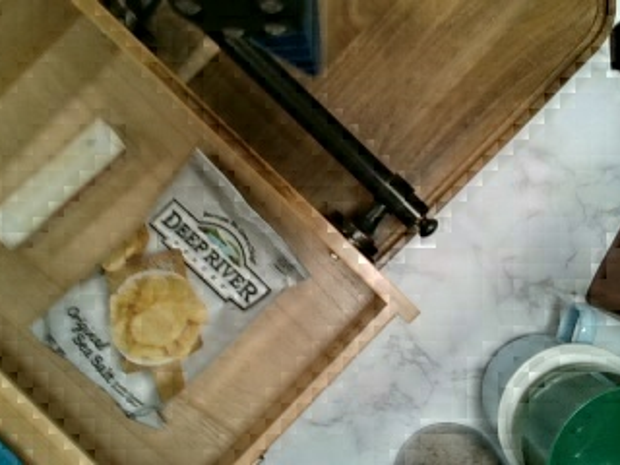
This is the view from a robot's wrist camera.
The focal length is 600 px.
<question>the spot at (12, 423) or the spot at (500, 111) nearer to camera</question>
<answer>The nearer one is the spot at (12, 423).</answer>
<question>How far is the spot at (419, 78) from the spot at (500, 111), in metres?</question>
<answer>It comes to 0.072 metres.</answer>
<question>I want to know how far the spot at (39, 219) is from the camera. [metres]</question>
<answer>Looks like 0.458 metres.</answer>
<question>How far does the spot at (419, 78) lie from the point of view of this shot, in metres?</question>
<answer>Depth: 0.489 metres.</answer>
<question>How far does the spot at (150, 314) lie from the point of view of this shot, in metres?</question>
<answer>I'd estimate 0.443 metres.</answer>
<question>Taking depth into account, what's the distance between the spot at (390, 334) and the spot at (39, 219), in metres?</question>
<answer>Estimated: 0.288 metres.</answer>
